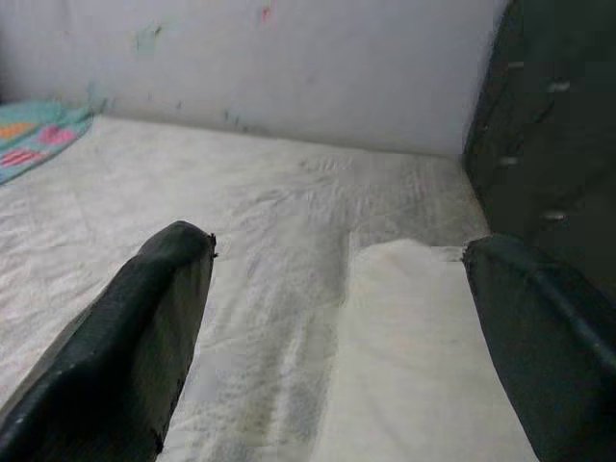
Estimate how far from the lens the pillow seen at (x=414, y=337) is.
Roughly 423 mm.

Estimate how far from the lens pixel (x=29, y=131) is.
Roughly 1214 mm.

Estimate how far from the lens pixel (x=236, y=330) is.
Roughly 605 mm.

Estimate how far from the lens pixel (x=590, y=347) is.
Roughly 61 mm.

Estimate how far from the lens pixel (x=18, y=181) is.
Roughly 971 mm.

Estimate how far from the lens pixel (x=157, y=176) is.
Roughly 1028 mm.

